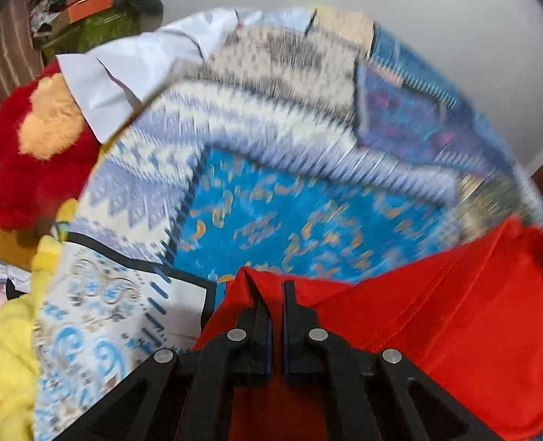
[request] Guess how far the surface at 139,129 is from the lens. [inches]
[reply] 7.5 inches
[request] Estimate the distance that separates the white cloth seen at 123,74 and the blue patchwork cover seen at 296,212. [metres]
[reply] 0.313 metres
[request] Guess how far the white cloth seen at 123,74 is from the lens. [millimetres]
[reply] 240 millimetres
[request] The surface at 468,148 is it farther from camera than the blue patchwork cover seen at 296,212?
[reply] Yes
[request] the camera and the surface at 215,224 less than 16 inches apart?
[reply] Yes
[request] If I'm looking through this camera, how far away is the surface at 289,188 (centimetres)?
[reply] 21.5 centimetres
